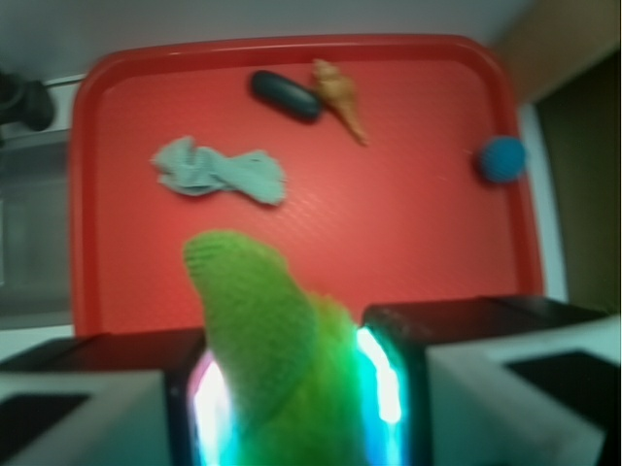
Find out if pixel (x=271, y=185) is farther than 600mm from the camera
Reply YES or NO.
NO
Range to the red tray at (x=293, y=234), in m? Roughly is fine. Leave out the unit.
0.28
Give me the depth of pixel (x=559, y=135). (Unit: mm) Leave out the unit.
279
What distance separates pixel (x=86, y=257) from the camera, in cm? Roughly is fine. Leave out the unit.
25
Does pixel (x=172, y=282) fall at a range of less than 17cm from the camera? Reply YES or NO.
NO
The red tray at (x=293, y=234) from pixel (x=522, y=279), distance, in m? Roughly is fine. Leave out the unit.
0.21
